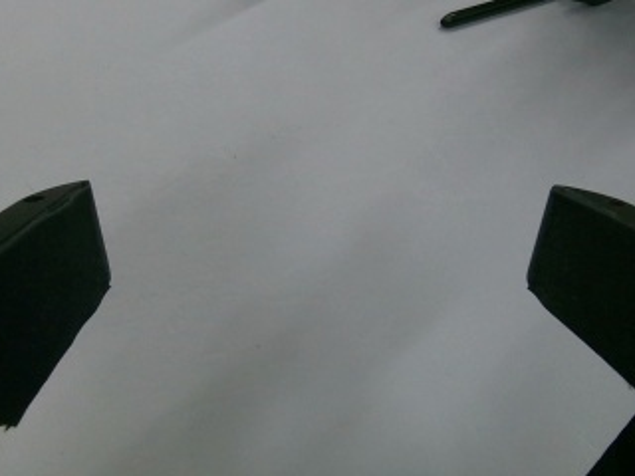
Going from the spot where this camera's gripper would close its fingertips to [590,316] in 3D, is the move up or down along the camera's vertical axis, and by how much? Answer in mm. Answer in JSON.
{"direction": "down", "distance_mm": 19}

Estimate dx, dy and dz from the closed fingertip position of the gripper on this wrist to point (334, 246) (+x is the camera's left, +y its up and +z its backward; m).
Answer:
(-0.008, -0.008, -0.070)

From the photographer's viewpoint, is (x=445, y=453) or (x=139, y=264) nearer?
(x=445, y=453)

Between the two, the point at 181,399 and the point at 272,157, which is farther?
the point at 272,157

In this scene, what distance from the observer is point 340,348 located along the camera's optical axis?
16.0 centimetres

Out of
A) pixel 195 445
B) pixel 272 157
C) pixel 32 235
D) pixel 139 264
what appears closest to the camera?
pixel 32 235

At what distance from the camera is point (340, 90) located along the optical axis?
217mm

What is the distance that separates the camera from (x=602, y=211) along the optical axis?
0.076m

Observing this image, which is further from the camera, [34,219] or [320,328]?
[320,328]

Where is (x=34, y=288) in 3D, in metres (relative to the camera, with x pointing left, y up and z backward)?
(0.045, -0.008, -0.066)

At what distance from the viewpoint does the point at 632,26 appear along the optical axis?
24.8cm

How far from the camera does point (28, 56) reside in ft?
0.712

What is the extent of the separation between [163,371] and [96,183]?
0.090 metres

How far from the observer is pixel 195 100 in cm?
20.9

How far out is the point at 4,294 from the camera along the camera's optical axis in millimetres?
60

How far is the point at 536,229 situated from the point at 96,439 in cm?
18.8

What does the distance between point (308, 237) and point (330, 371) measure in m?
0.055

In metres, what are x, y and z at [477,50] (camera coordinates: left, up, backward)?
(-0.085, 0.100, -0.234)

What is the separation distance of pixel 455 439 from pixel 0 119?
240 millimetres

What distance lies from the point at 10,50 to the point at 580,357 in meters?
0.302

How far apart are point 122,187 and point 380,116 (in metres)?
0.125

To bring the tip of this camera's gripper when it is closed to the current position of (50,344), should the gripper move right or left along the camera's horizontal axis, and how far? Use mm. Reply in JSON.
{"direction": "left", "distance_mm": 44}

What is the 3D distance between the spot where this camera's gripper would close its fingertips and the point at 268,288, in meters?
0.068

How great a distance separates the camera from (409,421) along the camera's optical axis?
150 millimetres

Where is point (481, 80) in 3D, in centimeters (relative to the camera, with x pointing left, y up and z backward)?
(-8.3, 8.1, -22.4)

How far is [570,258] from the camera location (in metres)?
0.083

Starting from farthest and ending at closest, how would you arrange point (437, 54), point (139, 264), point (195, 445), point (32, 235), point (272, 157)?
point (437, 54)
point (272, 157)
point (139, 264)
point (195, 445)
point (32, 235)
